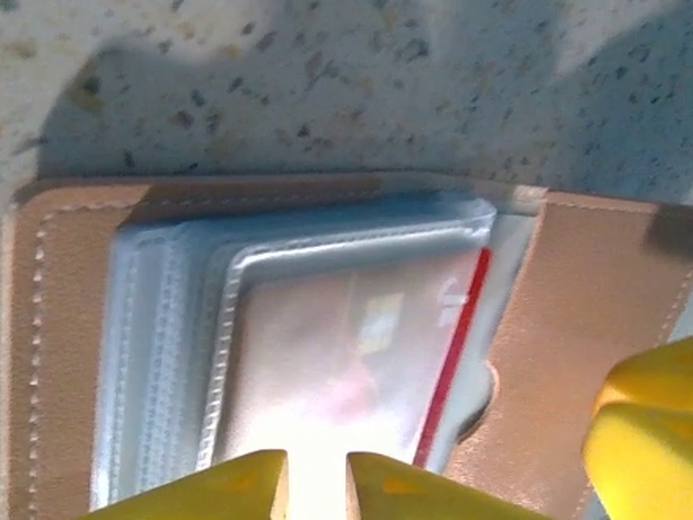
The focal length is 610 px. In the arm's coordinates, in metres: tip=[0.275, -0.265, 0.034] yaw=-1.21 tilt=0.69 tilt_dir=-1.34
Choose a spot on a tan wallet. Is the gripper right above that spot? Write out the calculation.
Tan wallet: at (610, 270)
Going straight down, the gripper lands at: (283, 448)
Offset right in the picture ~ 0.096 m
Offset up in the picture ~ -0.003 m
Picture right, in the arm's axes = (cos(yaw), sin(yaw)) = (cos(-1.21), sin(-1.21)) = (0.353, -0.936)
Picture up, in the arm's axes = (-sin(yaw), cos(yaw)) = (0.936, 0.353)
Move = offset right * picture right + offset up * picture up = 0.096 * (0.353, -0.936) + (-0.003) * (0.936, 0.353) = (0.031, -0.091) m
New position = tip + move = (0.275, -0.265) + (0.031, -0.091) = (0.306, -0.356) m
Length of the move = sqrt(0.031**2 + (-0.091)**2) = 0.096 m
Lined up (within 0.02 m)? 0.096 >= 0.02, so no
